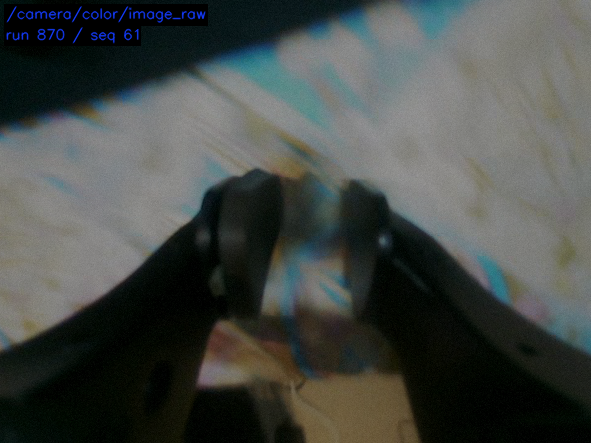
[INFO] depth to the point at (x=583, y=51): 10.3 cm
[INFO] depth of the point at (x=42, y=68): 14.7 cm
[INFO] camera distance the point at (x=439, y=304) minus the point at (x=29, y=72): -8.3 cm
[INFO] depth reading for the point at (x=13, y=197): 16.6 cm
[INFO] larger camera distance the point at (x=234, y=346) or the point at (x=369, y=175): The point at (x=234, y=346)
